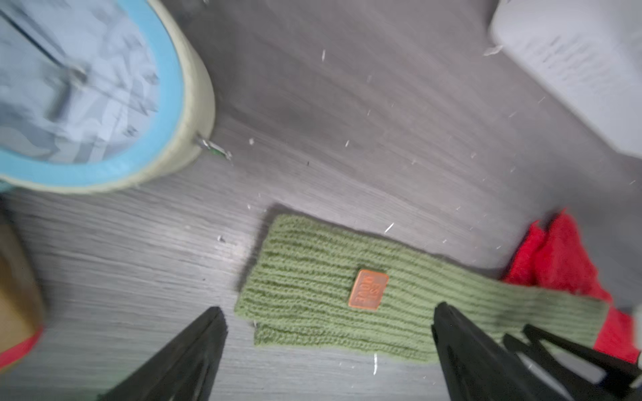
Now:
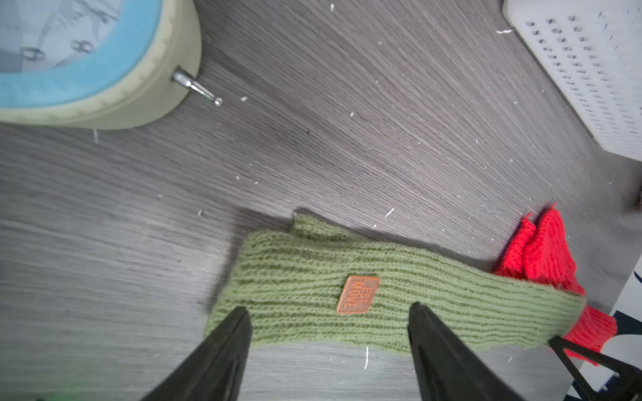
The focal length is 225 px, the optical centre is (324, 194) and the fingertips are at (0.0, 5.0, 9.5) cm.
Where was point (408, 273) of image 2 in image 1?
[414, 275]
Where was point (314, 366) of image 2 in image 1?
[325, 370]
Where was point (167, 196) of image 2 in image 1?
[193, 227]
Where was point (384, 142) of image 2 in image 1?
[379, 165]
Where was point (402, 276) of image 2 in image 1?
[408, 278]
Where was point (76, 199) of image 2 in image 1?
[123, 233]
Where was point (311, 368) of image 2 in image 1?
[322, 372]
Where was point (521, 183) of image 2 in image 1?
[525, 191]
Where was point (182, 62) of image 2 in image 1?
[199, 128]
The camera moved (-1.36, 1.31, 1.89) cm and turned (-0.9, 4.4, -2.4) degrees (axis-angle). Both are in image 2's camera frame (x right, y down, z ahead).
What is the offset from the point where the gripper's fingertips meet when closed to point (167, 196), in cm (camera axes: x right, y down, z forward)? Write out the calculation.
Same point in image 1: (193, 227)
Lens distortion: small, but non-square pixels can throw off triangulation
Depth ≈ 12.1 cm
Right of the camera = (x - centre x) × depth / focal length = (167 - 324) × 12.1 / 225 = -8.4 cm
Down from the camera = (y - centre y) × depth / focal length = (196 - 194) × 12.1 / 225 = 0.1 cm
Offset = (right, down, depth) - fingertips = (-8.4, 0.1, 12.1) - (0.0, 5.0, 9.5) = (-8.4, -4.9, 2.6) cm
If I closed now, would that point be between the fingertips? no
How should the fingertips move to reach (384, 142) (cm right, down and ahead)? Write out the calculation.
Same point in image 1: (379, 165)
Lens distortion: small
With the camera's turn undone = (379, 165) rotated by (0.9, -4.4, 2.4) degrees = (362, 164)
Parallax in x = 362 - 384 = -22 px
Pixels from centre = 362 - 324 = 38 px
Depth = (focal length × move right - pixels from centre × move ahead) / parallax = (225 × (-1.36) - 38 × 1.89) / (-22) = (-306 - 71.82) / (-22) = -377.82 / (-22) = 17.2 cm
Right of the camera ≈ 4.6 cm
Down from the camera ≈ -3.7 cm
Offset = (right, down, depth) - fingertips = (4.6, -3.7, 17.2) - (0.0, 5.0, 9.5) = (4.6, -8.7, 7.7) cm
If I closed now, would that point be between the fingertips? no
